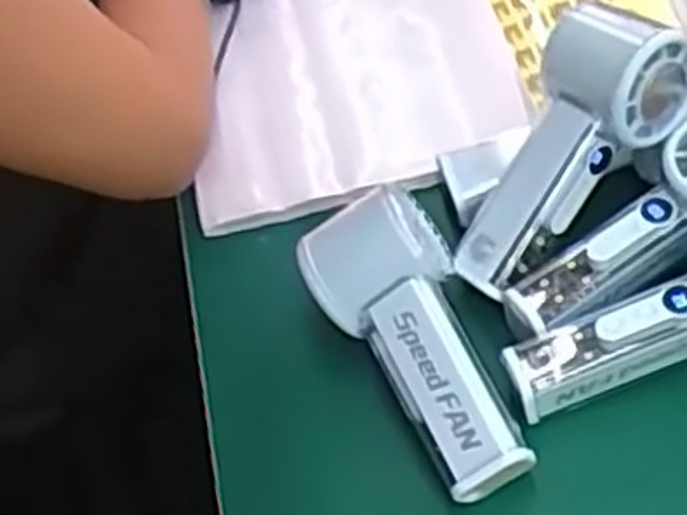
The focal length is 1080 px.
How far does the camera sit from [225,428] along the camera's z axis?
53.5 centimetres

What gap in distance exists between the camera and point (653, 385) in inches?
20.03

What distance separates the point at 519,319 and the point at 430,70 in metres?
0.203

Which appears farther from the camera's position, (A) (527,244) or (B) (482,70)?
(B) (482,70)

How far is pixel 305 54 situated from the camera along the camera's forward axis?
2.206 feet

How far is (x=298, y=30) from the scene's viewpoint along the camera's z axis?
0.689m

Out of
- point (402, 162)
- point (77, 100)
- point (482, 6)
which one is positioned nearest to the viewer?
point (77, 100)

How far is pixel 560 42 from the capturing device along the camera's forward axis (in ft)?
1.776

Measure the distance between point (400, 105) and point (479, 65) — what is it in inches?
2.16

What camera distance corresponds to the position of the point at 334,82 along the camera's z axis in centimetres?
65.9

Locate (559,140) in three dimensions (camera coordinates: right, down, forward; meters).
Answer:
(0.106, -0.057, 0.530)

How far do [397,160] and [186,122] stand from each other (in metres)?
0.144

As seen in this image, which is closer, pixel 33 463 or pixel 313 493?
pixel 313 493

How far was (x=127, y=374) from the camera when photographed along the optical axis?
2.324 feet

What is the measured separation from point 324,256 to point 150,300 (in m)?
0.201

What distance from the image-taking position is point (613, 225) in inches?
20.52

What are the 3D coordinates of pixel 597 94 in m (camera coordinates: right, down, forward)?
(0.122, -0.078, 0.520)

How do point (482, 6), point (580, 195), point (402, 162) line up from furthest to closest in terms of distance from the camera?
point (482, 6), point (402, 162), point (580, 195)

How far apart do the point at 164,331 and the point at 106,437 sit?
0.297 ft

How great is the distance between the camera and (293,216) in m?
0.599

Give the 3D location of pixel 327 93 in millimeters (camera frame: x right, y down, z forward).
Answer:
(-9, -97, 657)

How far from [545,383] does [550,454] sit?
36 mm

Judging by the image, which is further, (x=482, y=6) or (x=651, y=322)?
(x=482, y=6)
